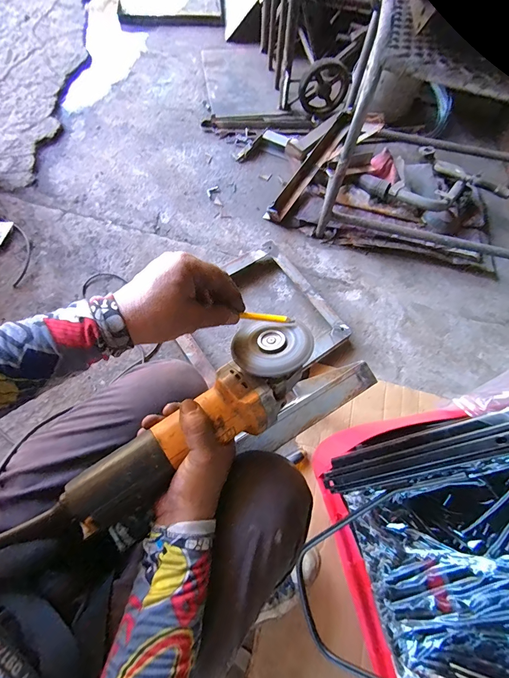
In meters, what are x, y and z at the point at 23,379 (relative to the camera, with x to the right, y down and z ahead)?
(-0.179, 0.031, 0.266)

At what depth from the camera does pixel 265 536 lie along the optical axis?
331 millimetres

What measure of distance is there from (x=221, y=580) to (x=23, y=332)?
274 millimetres

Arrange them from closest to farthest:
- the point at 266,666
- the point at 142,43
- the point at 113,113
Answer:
the point at 266,666, the point at 113,113, the point at 142,43

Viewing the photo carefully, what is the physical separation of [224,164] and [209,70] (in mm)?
551

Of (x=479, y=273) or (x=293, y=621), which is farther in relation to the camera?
(x=479, y=273)

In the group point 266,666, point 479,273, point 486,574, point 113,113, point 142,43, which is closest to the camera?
point 486,574

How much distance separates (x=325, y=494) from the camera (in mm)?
724

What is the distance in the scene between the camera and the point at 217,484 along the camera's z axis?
0.341m

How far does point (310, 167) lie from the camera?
1120mm

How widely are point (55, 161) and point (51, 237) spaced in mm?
342

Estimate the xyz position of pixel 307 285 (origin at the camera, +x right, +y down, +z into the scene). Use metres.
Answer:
(0.149, -0.149, 0.956)

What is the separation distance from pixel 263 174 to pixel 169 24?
104.8 centimetres

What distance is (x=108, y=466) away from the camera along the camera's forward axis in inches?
12.61

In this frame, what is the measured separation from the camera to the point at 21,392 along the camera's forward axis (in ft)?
0.897

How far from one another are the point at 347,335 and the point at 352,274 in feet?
0.814

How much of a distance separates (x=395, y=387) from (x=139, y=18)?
76.40 inches

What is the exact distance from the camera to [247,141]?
1241 millimetres

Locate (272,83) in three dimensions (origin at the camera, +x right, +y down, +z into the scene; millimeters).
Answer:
(74, -1047, 1407)

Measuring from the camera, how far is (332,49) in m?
1.443

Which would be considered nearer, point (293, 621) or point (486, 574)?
point (486, 574)

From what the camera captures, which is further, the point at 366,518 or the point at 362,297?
the point at 362,297

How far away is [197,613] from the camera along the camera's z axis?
0.947ft
